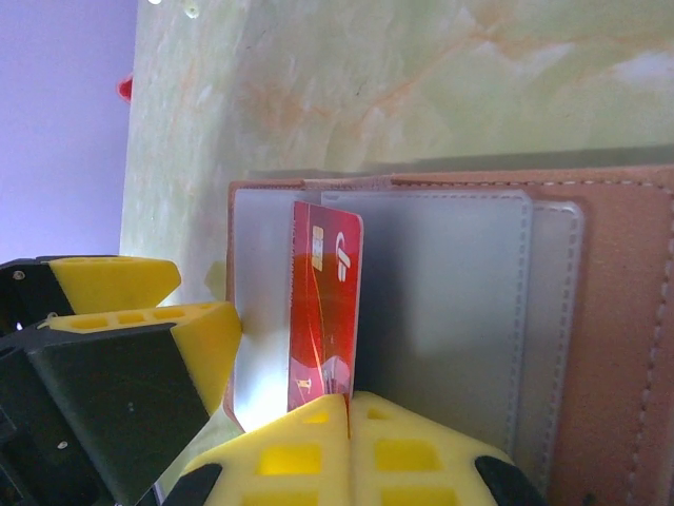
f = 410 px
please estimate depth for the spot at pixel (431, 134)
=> Approx. 97 mm.
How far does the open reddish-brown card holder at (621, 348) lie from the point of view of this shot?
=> Approx. 62 mm.
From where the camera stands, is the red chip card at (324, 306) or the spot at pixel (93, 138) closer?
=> The red chip card at (324, 306).
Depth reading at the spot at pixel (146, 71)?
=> Approx. 397 mm.
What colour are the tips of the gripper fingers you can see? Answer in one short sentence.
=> The gripper fingertips are yellow.
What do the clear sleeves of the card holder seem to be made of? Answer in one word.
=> Plastic
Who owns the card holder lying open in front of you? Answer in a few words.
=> Can't tell from the photo.
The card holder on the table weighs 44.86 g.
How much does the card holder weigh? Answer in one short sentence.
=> The card holder weighs 44.86 g.
